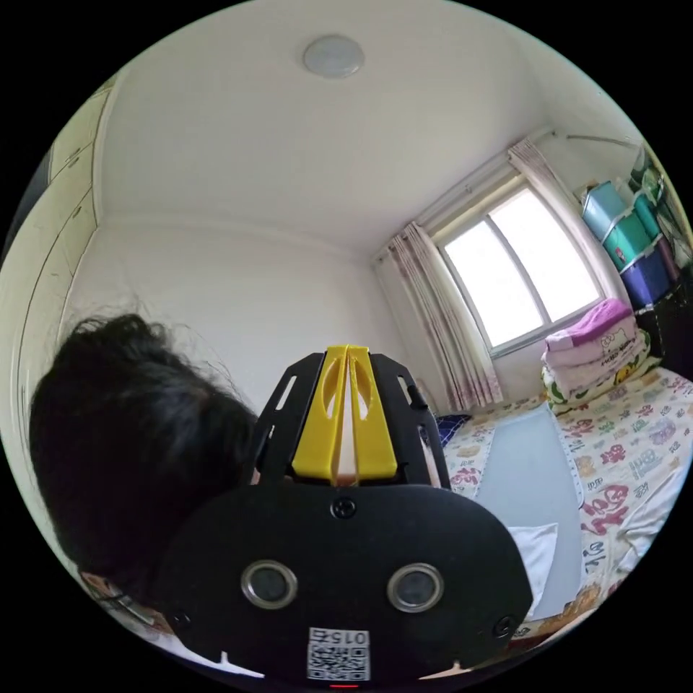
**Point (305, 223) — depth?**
2.33 m

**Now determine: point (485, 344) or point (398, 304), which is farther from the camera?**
point (398, 304)

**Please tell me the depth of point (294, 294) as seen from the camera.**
2.17 m

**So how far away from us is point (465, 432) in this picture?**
1.92 m

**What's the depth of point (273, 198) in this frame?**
1.84 m

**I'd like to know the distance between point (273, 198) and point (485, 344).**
3.08 m

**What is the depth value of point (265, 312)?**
1.88 m

